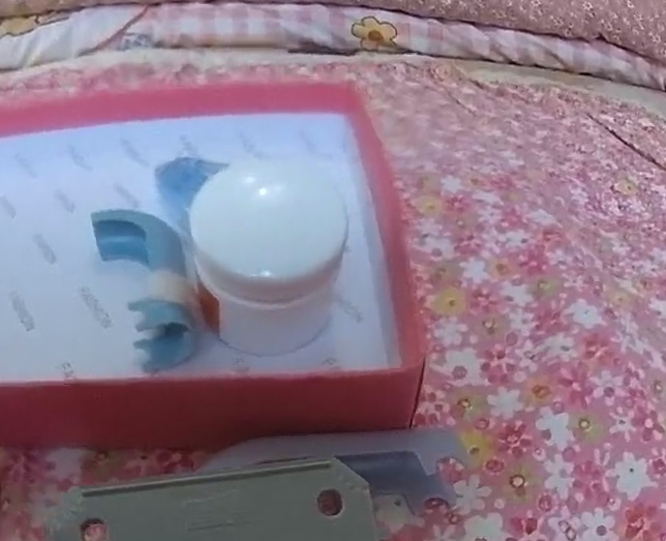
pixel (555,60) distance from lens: 72 cm
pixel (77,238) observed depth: 23 cm
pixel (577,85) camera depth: 69 cm
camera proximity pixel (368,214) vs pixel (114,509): pixel (114,509)
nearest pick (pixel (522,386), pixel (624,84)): pixel (522,386)
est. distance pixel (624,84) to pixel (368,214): 65 cm
